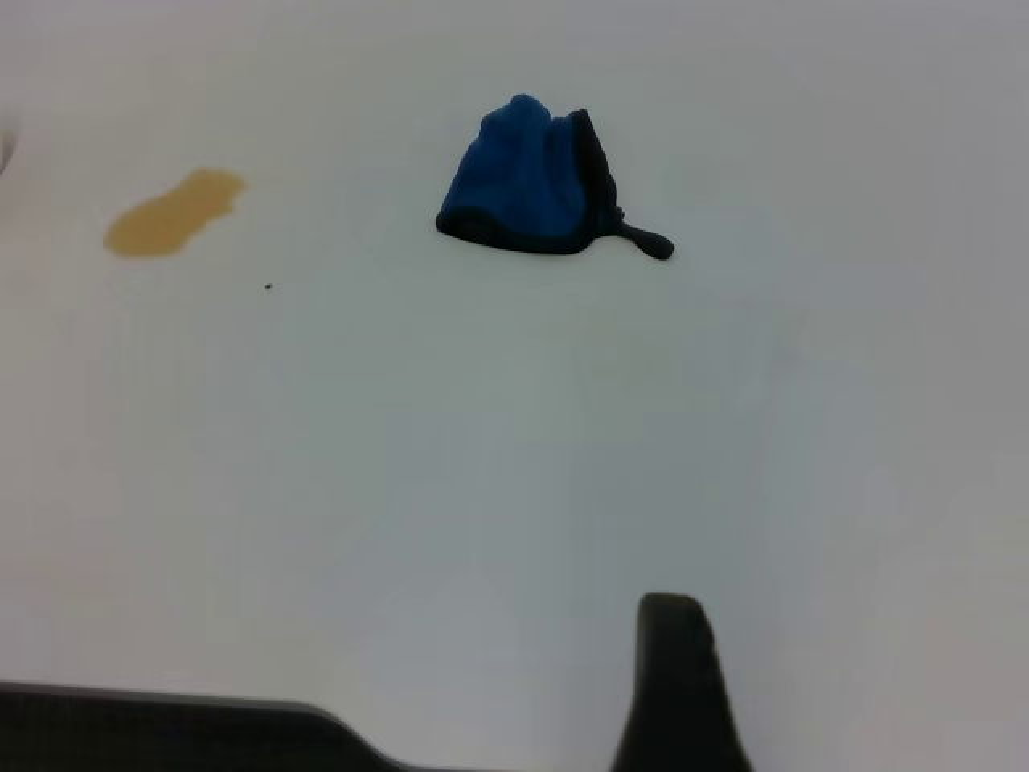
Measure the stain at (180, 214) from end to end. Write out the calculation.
Physical size ≈ 9.3 cm
Endpoints: (115, 253), (241, 178)
Apparent size = √((241 − 115)² + (253 − 178)²) = 147 px
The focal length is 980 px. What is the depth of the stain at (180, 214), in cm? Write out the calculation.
Distance = focal length × physical size ÷ apparent size = 980 × 9.3 ÷ 147 = 62.0 cm
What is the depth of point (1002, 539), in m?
0.507
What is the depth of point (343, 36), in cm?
72.2
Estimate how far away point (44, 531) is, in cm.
51.4
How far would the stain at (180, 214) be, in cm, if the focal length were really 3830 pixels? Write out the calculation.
Distance = focal length × physical size ÷ apparent size = 3830 × 9.3 ÷ 147 = 242.3 cm
